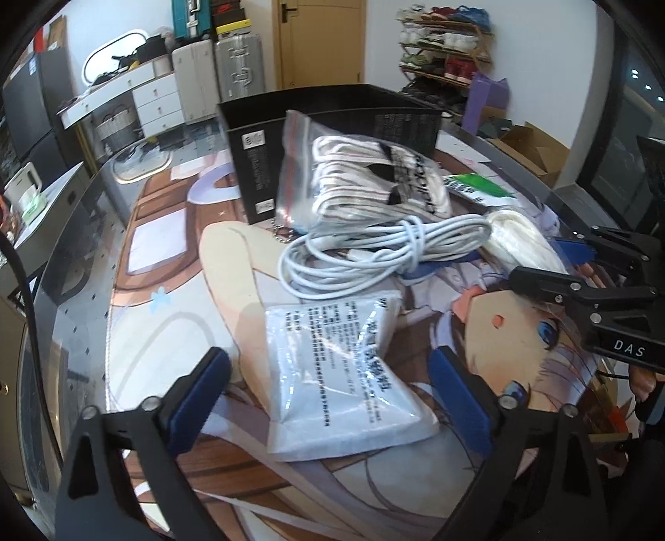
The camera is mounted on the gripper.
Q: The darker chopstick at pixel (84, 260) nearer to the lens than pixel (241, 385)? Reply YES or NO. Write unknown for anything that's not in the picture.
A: unknown
Q: Which one is less deep in the scene, pixel (486, 394) or pixel (259, 382)?
A: Pixel (486, 394), by the look of it.
Q: From this vantage point, how far off is the anime-print mat at pixel (166, 291)? No need to be exact. Write unknown for anything that's not in the picture.
A: It's about 14 centimetres away.
Q: Give me the direct distance from pixel (305, 371) to pixel (308, 415). No need to be exact.
A: Estimated: 2 centimetres.
Q: Does the white cabinet at pixel (151, 96) appear deeper in the image than pixel (262, 339)? Reply YES or NO. Write unknown for anything that's not in the picture.
A: YES
